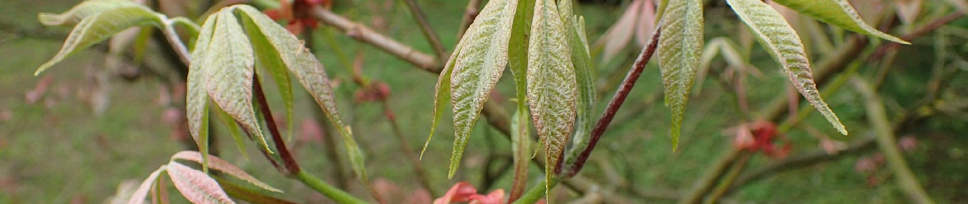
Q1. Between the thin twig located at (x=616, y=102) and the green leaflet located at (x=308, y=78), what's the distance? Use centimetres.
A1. 10.3 cm

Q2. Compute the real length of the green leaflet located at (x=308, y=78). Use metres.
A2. 0.073 m

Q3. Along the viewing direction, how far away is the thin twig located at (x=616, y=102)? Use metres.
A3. 0.301 m

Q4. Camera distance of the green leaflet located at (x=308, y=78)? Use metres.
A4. 0.310 m

